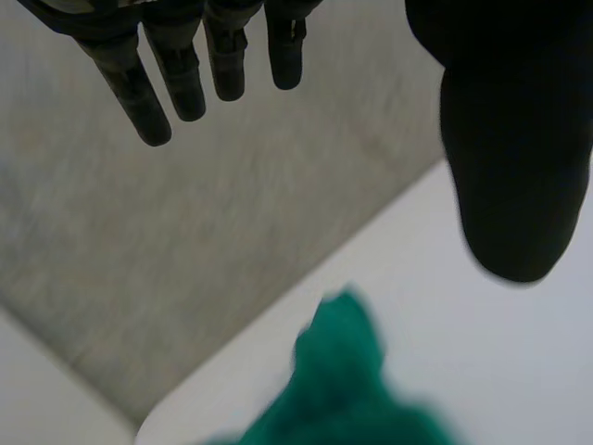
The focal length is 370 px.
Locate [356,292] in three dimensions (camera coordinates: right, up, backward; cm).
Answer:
(7.8, -8.9, -48.4)

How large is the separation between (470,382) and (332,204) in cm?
39.7

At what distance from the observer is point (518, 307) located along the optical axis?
0.309m

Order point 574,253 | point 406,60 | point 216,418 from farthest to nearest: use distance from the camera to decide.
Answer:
1. point 406,60
2. point 216,418
3. point 574,253

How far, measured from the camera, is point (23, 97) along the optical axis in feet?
1.566

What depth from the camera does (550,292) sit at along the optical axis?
0.989 ft

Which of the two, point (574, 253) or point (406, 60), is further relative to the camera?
point (406, 60)

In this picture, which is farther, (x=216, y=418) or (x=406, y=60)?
(x=406, y=60)

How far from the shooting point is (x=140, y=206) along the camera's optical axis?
0.538 metres

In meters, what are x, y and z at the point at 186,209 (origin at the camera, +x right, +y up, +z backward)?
(-0.170, 0.024, -0.560)

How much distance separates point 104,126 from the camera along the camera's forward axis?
1.678 feet

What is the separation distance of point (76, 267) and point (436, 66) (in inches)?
27.44

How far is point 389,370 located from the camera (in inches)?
13.27

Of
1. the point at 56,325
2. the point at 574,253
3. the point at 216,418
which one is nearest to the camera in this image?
the point at 574,253

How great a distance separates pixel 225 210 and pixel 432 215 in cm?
31.6

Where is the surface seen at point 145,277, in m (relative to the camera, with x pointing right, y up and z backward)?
(-0.231, -0.079, -0.551)

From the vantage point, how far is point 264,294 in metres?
0.614

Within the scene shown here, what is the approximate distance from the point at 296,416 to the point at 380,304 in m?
0.194

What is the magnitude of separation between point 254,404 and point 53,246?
1.162ft

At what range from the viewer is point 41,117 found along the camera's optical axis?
1.595ft

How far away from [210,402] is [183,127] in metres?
0.393

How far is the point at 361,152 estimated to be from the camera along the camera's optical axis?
64.4 centimetres
